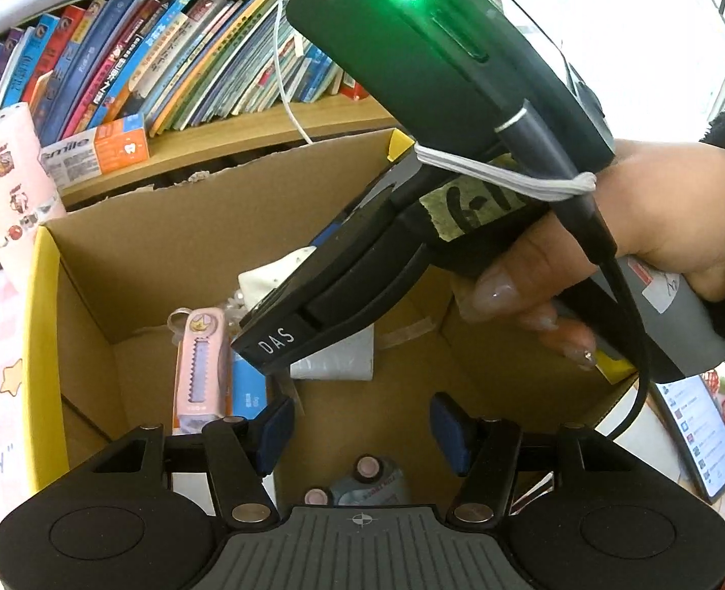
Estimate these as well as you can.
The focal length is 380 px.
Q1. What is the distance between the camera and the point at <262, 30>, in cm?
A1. The depth is 36 cm.

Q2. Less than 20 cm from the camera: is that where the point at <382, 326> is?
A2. No

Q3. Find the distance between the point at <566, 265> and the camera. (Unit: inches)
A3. Estimated at 4 in.

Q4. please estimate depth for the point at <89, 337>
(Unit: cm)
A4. Estimated at 19 cm.

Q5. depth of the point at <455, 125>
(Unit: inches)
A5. Looks like 3 in.

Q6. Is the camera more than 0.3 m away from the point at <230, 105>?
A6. Yes

